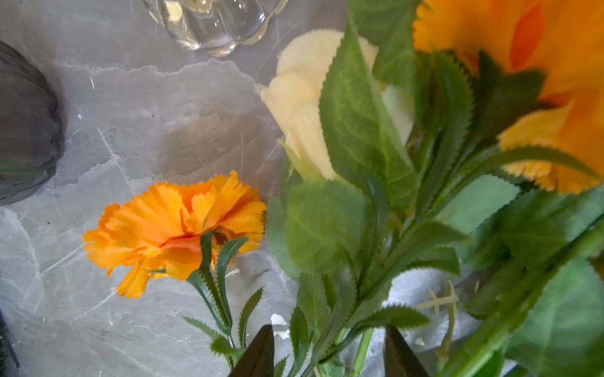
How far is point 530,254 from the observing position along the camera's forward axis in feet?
0.312

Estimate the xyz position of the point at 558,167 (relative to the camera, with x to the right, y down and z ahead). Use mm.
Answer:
(71, -5, 66)

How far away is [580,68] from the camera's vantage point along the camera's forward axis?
56 millimetres

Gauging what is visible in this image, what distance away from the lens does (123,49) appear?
177mm

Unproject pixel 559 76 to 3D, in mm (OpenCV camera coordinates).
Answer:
(63, -26, 58)

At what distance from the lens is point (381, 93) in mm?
81

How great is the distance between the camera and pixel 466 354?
0.108m

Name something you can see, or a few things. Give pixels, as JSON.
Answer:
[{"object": "marigold stem", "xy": [340, 319]}]

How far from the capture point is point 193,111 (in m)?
0.167

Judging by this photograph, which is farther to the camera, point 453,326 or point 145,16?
point 145,16

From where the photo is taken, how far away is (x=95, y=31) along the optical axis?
182 mm

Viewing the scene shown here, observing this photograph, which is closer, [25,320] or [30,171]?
[30,171]

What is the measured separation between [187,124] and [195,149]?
15 mm

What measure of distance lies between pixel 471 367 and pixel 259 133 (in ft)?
0.487

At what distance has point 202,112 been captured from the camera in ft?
0.541

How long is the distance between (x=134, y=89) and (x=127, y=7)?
0.154 feet

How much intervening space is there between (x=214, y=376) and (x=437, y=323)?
5.71 inches

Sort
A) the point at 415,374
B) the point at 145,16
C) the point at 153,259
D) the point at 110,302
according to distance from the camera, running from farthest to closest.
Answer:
the point at 110,302 → the point at 145,16 → the point at 153,259 → the point at 415,374
